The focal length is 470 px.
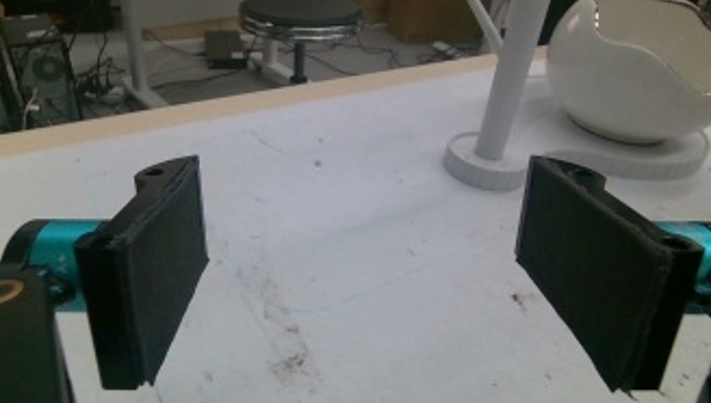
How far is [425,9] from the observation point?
264.6 cm

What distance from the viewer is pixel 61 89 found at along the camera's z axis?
137.7 cm

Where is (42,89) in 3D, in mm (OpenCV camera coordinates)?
(-956, -340, 1350)

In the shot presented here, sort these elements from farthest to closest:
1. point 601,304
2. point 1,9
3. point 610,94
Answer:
point 1,9 → point 610,94 → point 601,304

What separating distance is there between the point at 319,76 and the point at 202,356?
2.023 m

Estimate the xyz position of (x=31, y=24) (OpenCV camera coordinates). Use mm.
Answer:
(-1026, -559, 1387)

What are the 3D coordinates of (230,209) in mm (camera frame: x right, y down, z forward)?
(-76, 4, 281)

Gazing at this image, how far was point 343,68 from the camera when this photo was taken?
2255 mm

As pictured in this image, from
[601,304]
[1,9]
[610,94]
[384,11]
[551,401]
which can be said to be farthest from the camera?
[384,11]

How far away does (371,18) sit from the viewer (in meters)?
2.881

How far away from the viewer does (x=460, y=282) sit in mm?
253

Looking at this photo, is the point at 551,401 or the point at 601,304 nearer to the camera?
the point at 601,304

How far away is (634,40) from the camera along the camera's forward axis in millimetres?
400

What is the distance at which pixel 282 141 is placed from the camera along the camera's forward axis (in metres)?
0.353

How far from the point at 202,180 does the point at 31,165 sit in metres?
0.115

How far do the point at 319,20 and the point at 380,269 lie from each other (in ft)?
3.061

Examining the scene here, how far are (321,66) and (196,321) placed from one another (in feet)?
7.054

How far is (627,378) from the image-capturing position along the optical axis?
0.256 feet

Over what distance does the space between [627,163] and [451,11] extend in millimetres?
2600

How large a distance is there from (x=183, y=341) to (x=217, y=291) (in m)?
0.031

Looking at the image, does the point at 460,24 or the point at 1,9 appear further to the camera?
the point at 460,24

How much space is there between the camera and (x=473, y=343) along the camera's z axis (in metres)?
0.222

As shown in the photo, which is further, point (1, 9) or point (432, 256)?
point (1, 9)
